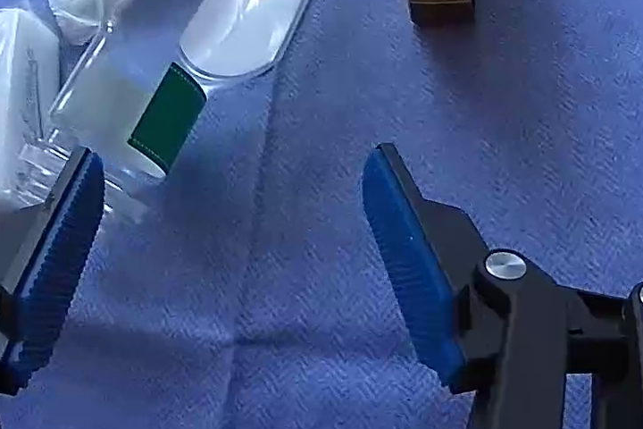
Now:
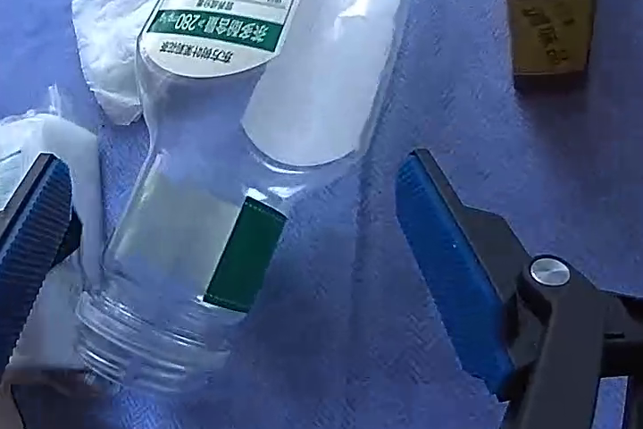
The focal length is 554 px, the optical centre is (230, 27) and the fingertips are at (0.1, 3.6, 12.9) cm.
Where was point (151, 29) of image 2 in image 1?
out of view
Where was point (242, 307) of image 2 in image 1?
[161, 161]
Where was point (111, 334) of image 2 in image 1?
[49, 169]
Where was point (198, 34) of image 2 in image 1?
out of view
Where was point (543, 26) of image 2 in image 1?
out of view
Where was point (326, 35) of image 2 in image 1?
out of view
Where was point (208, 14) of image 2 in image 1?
out of view
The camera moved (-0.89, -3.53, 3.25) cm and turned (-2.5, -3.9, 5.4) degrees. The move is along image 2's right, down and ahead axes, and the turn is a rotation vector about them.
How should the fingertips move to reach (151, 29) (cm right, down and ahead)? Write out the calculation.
Same point in image 1: out of view, so can't triangulate
Estimated depth ≈ 14.4 cm
Right of the camera = (x − centre x) × depth ÷ focal length = (151 − 230) × 14.4 ÷ 554 = -2.1 cm
Down from the camera = (y − centre y) × depth ÷ focal length = (29 − 27) × 14.4 ÷ 554 = 0.1 cm
From the fingertips = (right, down, depth) − fingertips = (-2.1, 0.1, 14.4) − (0.1, 3.6, 12.9) = (-2.2, -3.5, 1.5) cm
Between the fingers? no
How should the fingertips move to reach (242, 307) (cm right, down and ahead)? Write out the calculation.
Same point in image 1: (161, 161)
Lens distortion: too large to triangulate
Estimated depth ≈ 12.5 cm
Right of the camera ≈ 0.3 cm
Down from the camera ≈ 6.9 cm
From the fingertips = (right, down, depth) − fingertips = (0.3, 6.9, 12.5) − (0.1, 3.6, 12.9) = (0.2, 3.3, -0.4) cm
Between the fingers? no
